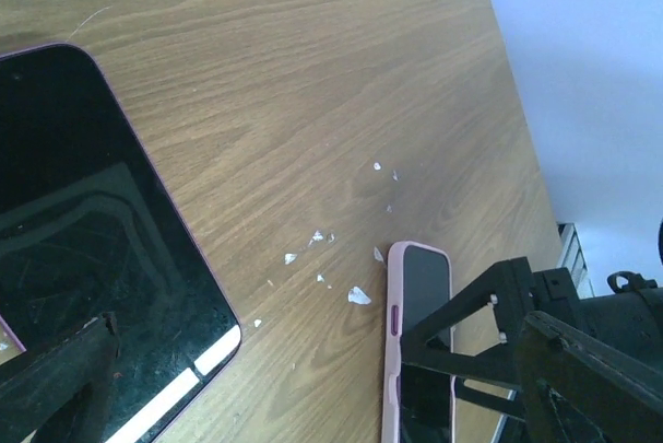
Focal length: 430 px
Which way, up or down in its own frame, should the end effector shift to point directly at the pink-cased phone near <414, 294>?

You'd move down.

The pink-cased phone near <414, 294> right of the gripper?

yes

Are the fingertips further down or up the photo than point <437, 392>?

The fingertips are further up in the photo.

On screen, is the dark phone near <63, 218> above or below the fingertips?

In the shot, the dark phone near <63, 218> is above the fingertips.

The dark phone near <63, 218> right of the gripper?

no

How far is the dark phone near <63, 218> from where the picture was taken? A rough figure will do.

Estimated at 15 centimeters.

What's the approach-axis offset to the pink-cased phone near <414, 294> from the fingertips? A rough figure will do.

Roughly 16 centimeters ahead of the tips.

